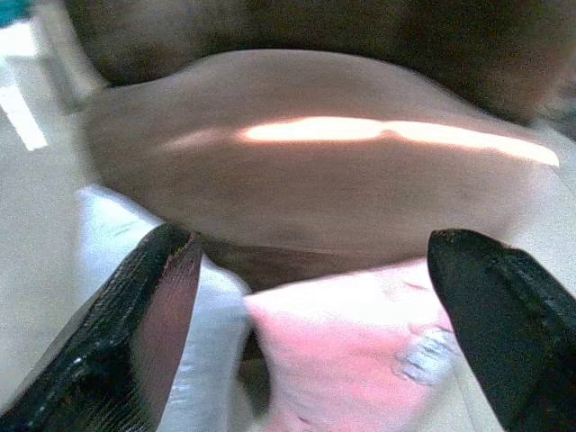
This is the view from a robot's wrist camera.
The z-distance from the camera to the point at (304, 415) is 44.0 cm.
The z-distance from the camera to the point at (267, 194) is 42.8 cm.
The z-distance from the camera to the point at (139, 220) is 41.8 cm.
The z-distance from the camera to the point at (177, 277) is 8.1 cm.
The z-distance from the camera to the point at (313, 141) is 46.5 cm.
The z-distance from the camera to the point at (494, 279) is 7.2 cm.
